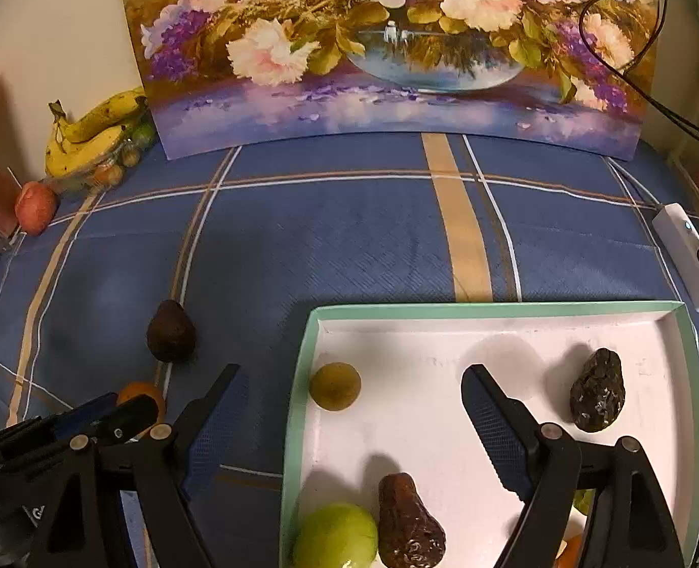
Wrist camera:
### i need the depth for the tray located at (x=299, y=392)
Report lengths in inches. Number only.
5.7

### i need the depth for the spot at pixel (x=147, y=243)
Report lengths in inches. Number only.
9.4

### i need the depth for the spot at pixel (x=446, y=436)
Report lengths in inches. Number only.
5.9

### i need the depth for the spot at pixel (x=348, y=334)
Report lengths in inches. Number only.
7.2

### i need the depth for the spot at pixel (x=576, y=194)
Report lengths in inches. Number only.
9.0

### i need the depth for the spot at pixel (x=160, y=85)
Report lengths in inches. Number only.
9.3

